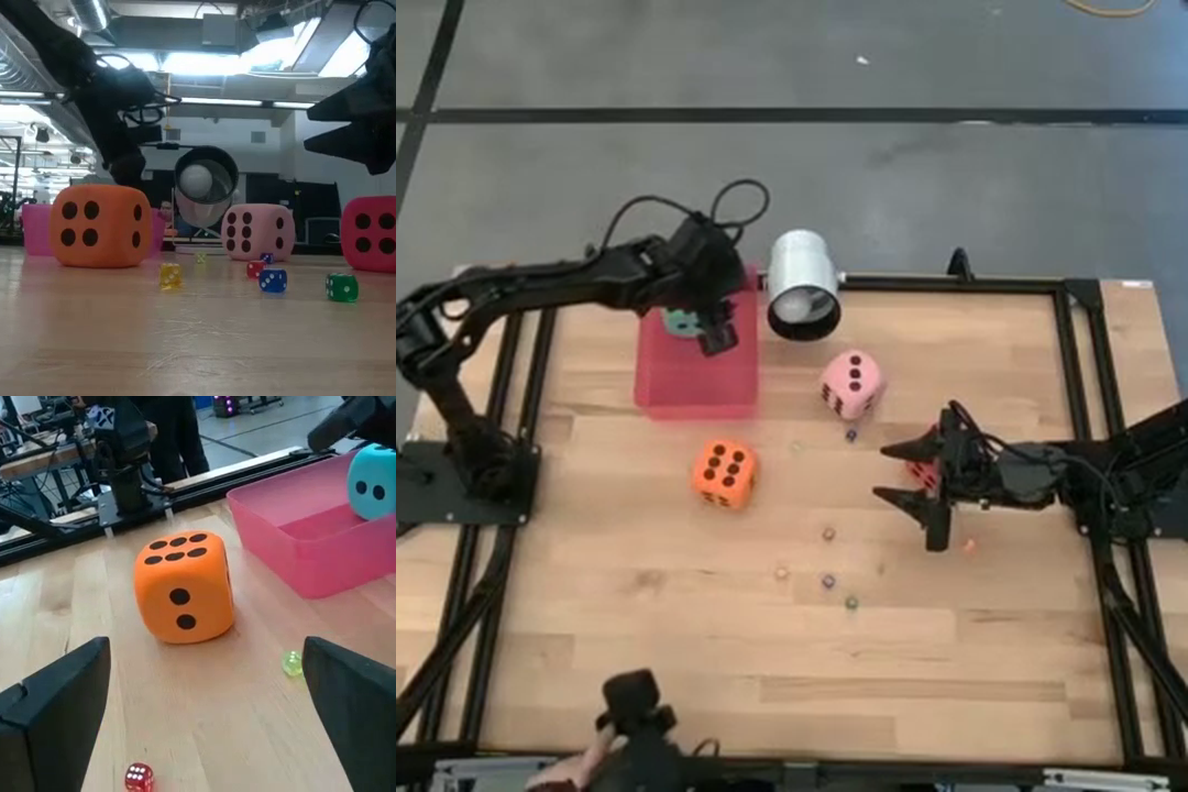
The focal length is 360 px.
Q1. Guess how far the green die at (x=293, y=663) is from the lens.
A1. 27.8 centimetres

Q2. So how much further back is the spot at (x=136, y=761) than the spot at (x=39, y=712), then?
A2. 18.0 centimetres

Q3. Need to know the nearer one: the spot at (x=383, y=705) or the spot at (x=227, y=580).
A3. the spot at (x=383, y=705)

